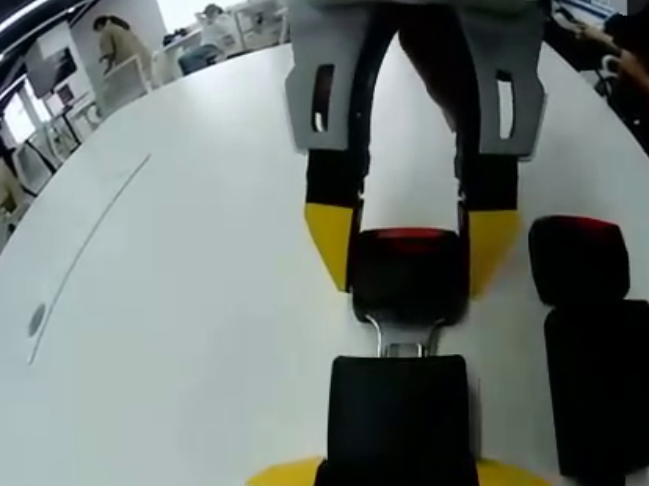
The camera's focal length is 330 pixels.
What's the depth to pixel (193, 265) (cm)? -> I'd say 22.7 centimetres.
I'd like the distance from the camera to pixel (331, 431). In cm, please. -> The camera is 10.2 centimetres from pixel (331, 431).
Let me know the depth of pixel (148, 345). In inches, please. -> Roughly 7.6 inches from the viewpoint.
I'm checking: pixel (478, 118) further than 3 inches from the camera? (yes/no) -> Yes.
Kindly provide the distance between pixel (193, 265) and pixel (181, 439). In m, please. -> Somewhere around 0.119 metres.
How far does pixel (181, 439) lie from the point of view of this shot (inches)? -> Depth: 5.7 inches.
